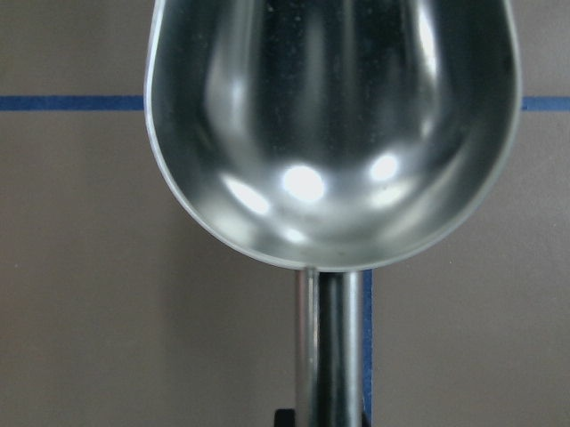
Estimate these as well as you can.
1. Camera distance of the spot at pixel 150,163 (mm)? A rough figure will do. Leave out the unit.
270
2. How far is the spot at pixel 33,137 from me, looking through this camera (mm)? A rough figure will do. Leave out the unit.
264
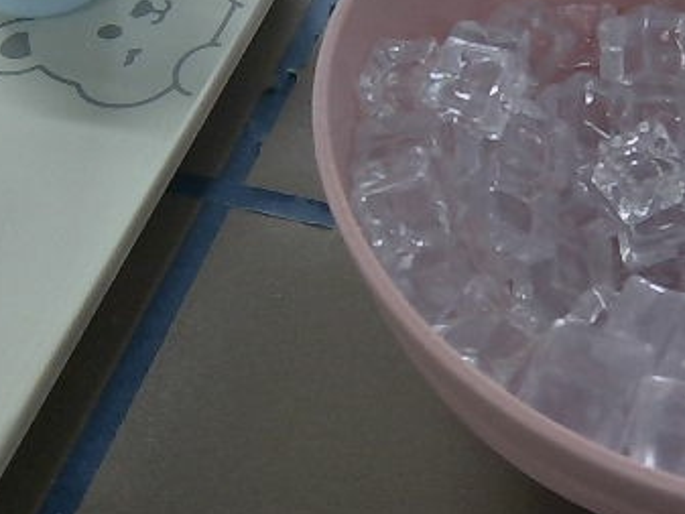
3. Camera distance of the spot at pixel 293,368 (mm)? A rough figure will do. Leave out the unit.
279
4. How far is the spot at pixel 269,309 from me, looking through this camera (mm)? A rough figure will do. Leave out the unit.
292
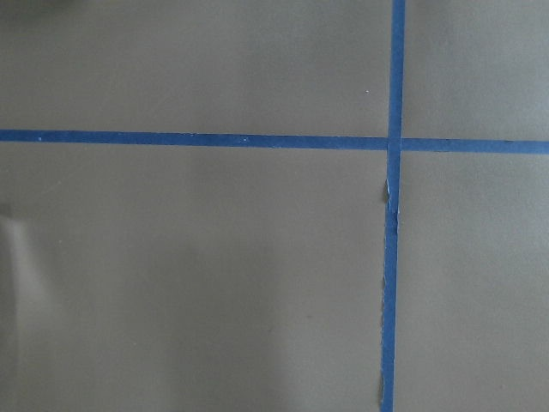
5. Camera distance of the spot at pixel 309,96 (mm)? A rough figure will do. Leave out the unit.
318
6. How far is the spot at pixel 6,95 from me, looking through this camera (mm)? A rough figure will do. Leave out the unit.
329
